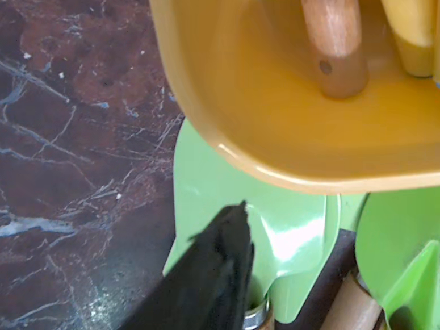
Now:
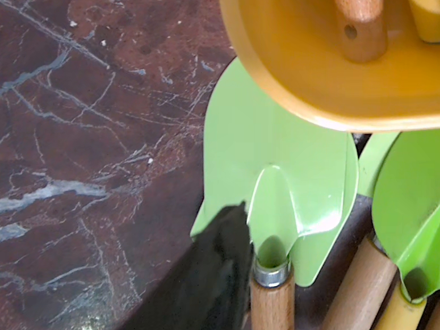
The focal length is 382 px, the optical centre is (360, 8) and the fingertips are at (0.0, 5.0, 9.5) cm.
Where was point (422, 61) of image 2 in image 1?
[407, 96]
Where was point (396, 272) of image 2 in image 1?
[380, 313]
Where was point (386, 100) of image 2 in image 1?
[364, 151]
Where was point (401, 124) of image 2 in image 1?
[376, 185]
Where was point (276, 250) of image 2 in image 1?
[254, 291]
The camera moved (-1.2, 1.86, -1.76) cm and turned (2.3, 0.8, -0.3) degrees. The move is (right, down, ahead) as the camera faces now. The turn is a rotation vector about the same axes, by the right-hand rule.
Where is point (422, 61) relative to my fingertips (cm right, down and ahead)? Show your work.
Match in image 1: (407, 96)
Lens distortion: small
With the camera's turn undone = (407, 96) rotated by (-2.3, -0.8, 0.3) degrees = (402, 112)
Shift in y = 112 − 61 = 51 px
Pixels from centre = 112 − 8 = 104 px
Depth = (focal length × move down − pixels from centre × move ahead) / shift = (382 × 1.86 − 104 × (-1.76)) / 51 = (710.52 − (-183.04)) / 51 = 893.56 / 51 = 17.5 cm
Right of the camera = (x − centre x) × depth / focal length = (422 − 360) × 17.5 / 382 = 2.8 cm
Down from the camera = (y − centre y) × depth / focal length = (61 − 8) × 17.5 / 382 = 2.4 cm
From the fingertips = (right, down, depth) − fingertips = (2.8, 2.4, 17.5) − (0.0, 5.0, 9.5) = (2.8, -2.6, 8.0) cm
Would the fingertips close on that exact spot? no
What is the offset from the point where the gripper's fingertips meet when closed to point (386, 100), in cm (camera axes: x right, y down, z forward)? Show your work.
Match in image 1: (364, 151)
Lens distortion: small
With the camera's turn undone = (364, 151) rotated by (-2.3, -0.8, 0.3) degrees = (358, 169)
Shift in y = 169 − 100 = 69 px
Pixels from centre = 169 − 8 = 161 px
Depth = (focal length × move down − pixels from centre × move ahead) / shift = (382 × 1.86 − 161 × (-1.76)) / 69 = (710.52 − (-283.36)) / 69 = 993.88 / 69 = 14.4 cm
Right of the camera ≈ 1.0 cm
Down from the camera ≈ 3.2 cm
From the fingertips = (right, down, depth) − fingertips = (1.0, 3.2, 14.4) − (0.0, 5.0, 9.5) = (1.0, -1.8, 4.9) cm
Would the fingertips close on that exact spot? no
